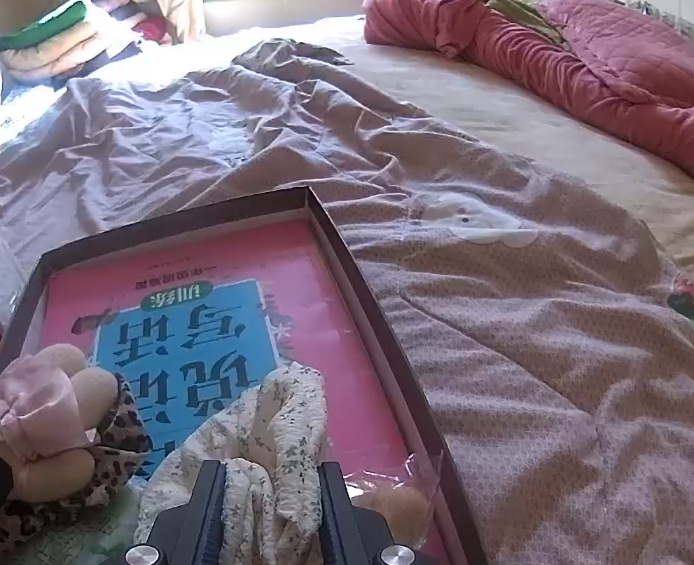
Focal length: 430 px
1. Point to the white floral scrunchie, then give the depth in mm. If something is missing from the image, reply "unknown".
x=276, y=422, 128 mm
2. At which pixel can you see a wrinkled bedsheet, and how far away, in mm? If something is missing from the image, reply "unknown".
x=529, y=338, 232 mm
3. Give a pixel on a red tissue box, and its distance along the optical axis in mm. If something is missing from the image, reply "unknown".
unknown
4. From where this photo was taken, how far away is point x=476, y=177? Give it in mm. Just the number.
387
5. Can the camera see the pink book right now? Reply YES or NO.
YES
